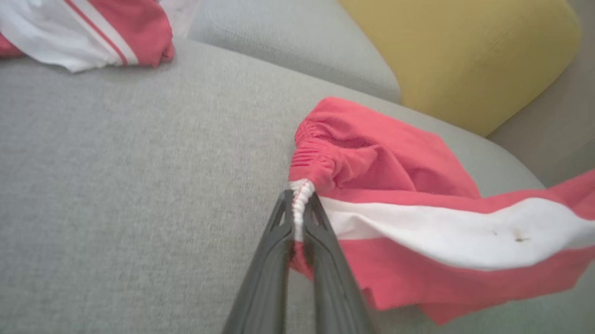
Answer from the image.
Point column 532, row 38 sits 46.9 cm from the camera.
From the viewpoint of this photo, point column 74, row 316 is 10.0 cm away.
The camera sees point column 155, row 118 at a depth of 18.2 cm.
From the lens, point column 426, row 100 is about 62.5 cm away.
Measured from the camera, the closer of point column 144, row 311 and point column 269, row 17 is point column 144, row 311.
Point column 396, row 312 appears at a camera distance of 15.9 cm.
